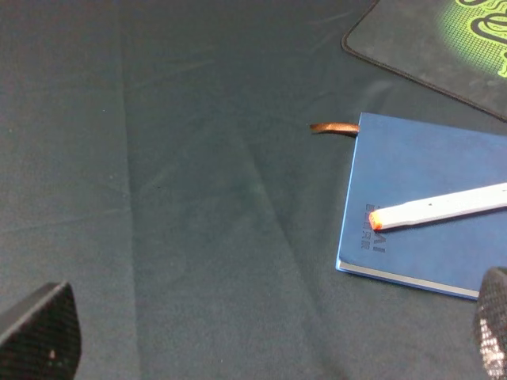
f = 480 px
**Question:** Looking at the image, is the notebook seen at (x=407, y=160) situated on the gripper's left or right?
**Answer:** Right

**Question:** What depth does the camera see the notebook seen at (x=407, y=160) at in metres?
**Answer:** 0.406 meters

